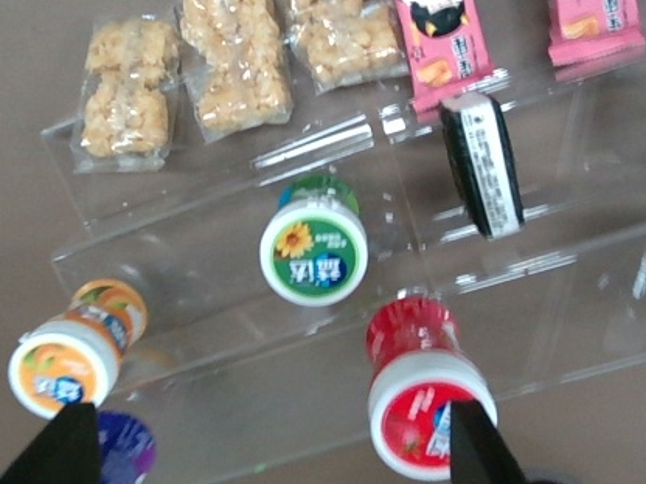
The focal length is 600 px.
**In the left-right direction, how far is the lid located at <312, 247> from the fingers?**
Right: 0.7 centimeters.

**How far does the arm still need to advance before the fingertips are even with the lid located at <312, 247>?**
15.4 centimeters.

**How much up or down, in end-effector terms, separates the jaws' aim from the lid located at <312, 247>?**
Up: 1.0 centimeters.

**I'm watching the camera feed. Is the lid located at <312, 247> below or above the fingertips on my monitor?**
Above.

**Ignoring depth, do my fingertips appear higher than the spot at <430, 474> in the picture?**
Yes.

